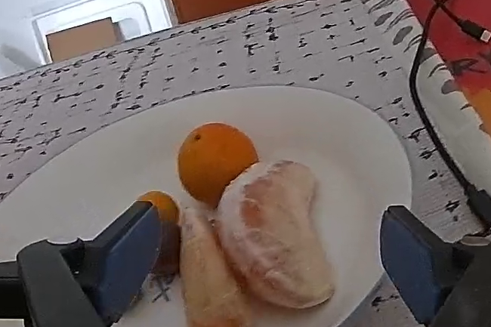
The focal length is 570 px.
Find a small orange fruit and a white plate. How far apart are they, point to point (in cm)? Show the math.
Small orange fruit: pixel (214, 152), depth ≈ 26.4 cm
White plate: pixel (353, 152), depth ≈ 24.8 cm
Difference across the image ≈ 6.3 cm
Depth difference = 26.4 - 24.8 = 1.6 cm
Straight-line distance = √(difference across the image² + depth difference²) = √(6.3² + 1.6²) = 6.5 cm
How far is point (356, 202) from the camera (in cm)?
22.9
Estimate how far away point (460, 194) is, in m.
0.24
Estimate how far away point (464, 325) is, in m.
0.07
